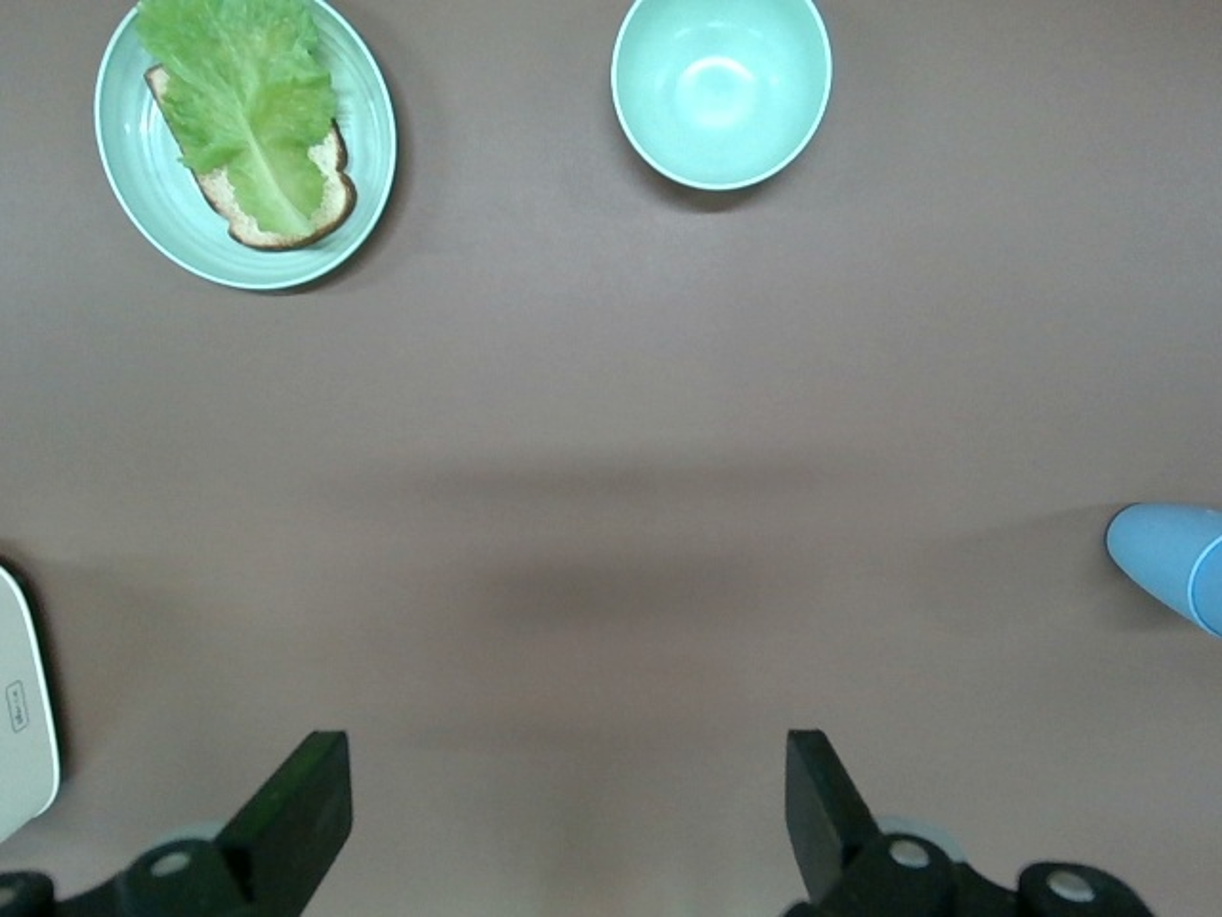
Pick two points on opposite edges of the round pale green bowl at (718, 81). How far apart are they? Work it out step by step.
Actual span ~ 13.2 cm
Edges: (613, 95), (827, 95)
Span in pixels = 827 - 613 = 214 px
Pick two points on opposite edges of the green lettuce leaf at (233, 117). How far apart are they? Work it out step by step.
Actual span ~ 10.8 cm
Edges: (167, 117), (333, 117)
Span in pixels = 333 - 167 = 166 px
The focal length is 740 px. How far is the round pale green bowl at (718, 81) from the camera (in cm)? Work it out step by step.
Distance = focal length * actual span / span in pixels = 740 * 13.2 / 214 = 45.6 cm
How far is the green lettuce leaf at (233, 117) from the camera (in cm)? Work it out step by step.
Distance = focal length * actual span / span in pixels = 740 * 10.8 / 166 = 48.1 cm
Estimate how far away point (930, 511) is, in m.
0.558
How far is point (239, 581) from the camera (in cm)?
57.6
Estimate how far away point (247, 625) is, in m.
0.584
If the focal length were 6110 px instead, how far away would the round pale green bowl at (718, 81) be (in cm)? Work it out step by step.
Distance = focal length * actual span / span in pixels = 6110 * 13.2 / 214 = 376.9 cm
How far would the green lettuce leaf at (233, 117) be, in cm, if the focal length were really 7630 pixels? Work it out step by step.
Distance = focal length * actual span / span in pixels = 7630 * 10.8 / 166 = 496.4 cm
